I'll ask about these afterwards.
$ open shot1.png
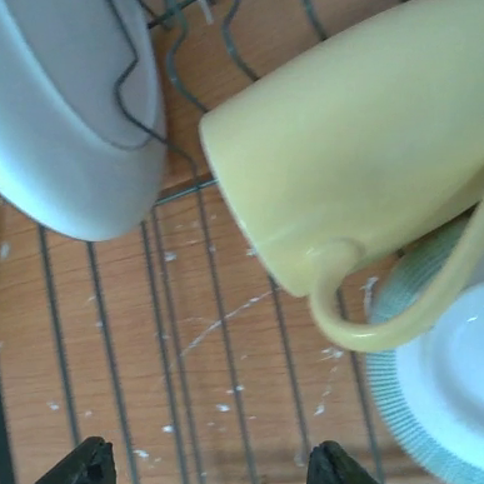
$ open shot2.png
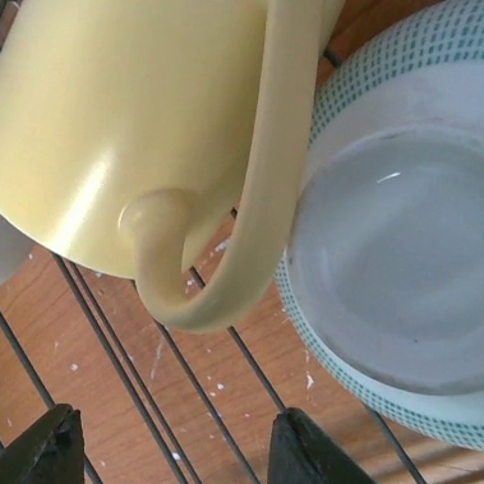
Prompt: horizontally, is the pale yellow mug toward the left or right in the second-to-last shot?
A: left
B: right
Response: B

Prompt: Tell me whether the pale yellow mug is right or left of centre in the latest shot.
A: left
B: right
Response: A

